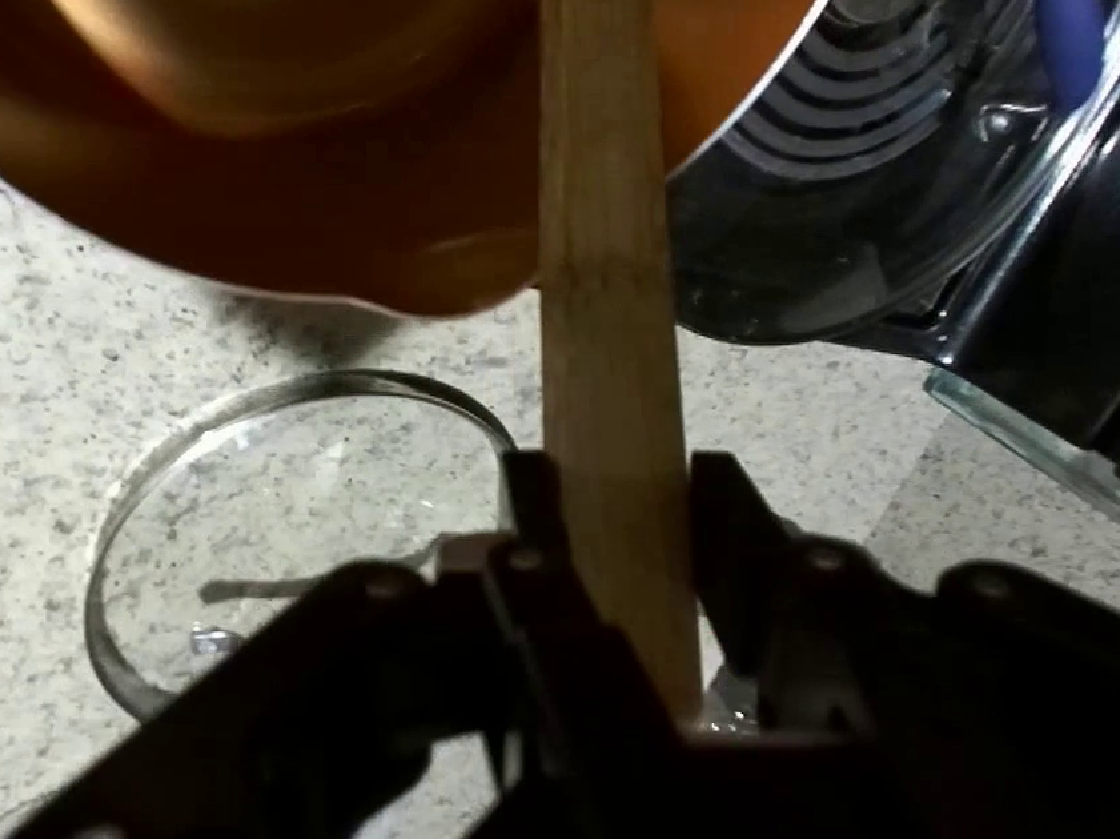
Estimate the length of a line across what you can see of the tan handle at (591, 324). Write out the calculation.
Actual size ~ 2.3 cm
Edges: (542, 328), (672, 318)
Apparent size = sqrt((672 - 542)**2 + (328 - 318)**2) = 130 px
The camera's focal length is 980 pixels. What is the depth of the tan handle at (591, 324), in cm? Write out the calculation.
Distance = focal length * actual size / apparent size = 980 * 2.3 / 130 = 17.3 cm
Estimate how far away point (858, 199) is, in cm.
46.2
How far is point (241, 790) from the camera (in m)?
0.088
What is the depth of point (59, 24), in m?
0.279
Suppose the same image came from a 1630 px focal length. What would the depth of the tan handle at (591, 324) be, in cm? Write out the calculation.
Distance = focal length * actual size / apparent size = 1630 * 2.3 / 130 = 28.8 cm
